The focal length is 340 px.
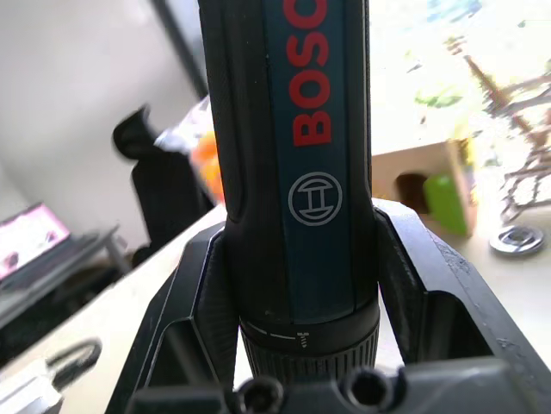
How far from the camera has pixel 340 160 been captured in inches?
2.63

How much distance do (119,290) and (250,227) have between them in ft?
1.945

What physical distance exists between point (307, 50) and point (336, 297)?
5.2 centimetres

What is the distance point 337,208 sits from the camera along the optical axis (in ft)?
0.230

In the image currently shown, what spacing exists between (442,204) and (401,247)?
0.263 metres

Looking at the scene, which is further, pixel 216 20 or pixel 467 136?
pixel 467 136

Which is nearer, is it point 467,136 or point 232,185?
point 232,185

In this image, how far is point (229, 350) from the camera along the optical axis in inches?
2.98

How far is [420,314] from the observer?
0.060m

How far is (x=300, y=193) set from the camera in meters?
0.068

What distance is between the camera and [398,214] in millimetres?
78

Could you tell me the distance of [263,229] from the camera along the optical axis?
71mm

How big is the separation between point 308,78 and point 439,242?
41 millimetres

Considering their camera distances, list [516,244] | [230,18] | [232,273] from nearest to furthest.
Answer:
1. [230,18]
2. [232,273]
3. [516,244]

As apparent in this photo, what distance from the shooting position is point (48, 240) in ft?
4.158

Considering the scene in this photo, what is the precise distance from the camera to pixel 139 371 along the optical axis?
0.182 feet

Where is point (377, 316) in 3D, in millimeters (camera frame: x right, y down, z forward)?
(26, 29, 86)

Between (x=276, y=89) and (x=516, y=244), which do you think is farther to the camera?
(x=516, y=244)

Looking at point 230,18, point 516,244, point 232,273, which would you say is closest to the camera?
point 230,18

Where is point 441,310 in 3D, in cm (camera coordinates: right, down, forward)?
(2.9, 1.9, 5.9)

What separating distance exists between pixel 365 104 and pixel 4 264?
4.903 feet

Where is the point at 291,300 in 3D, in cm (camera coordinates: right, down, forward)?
(0.4, 2.1, 7.5)
